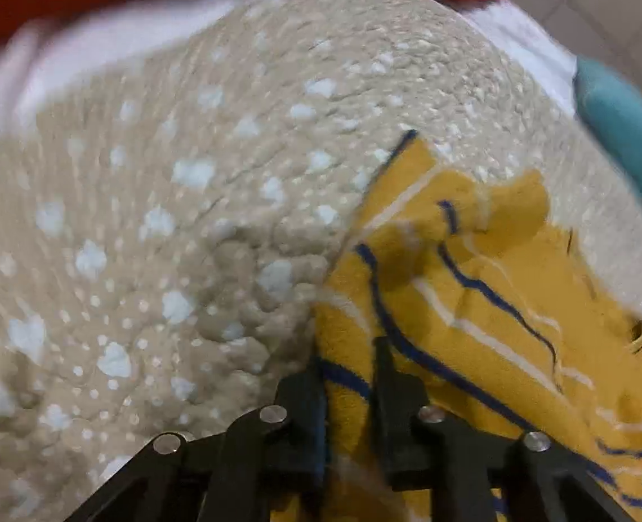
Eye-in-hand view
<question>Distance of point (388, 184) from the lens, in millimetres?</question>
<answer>about 153mm</answer>
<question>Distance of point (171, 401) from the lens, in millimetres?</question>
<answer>about 101mm</answer>
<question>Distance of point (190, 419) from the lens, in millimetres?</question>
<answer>about 101mm</answer>
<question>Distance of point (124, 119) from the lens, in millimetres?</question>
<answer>about 135mm</answer>
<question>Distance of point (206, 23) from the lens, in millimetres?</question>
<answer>about 192mm</answer>
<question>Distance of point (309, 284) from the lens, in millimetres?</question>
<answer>about 139mm</answer>
